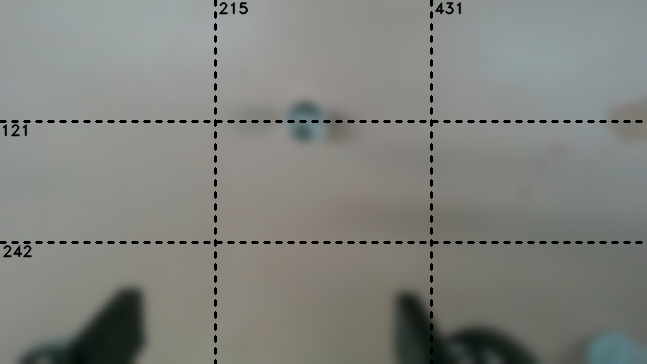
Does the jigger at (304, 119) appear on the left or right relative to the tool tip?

Looks like right.

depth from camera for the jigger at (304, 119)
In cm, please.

51.9 centimeters or so.

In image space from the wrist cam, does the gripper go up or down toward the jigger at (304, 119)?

Looks like up.

